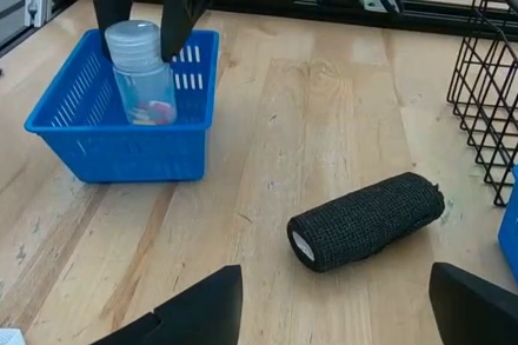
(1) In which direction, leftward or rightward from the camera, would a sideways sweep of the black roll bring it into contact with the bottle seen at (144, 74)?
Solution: leftward
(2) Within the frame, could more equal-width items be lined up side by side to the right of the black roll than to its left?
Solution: no
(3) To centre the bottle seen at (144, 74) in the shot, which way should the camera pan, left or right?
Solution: left
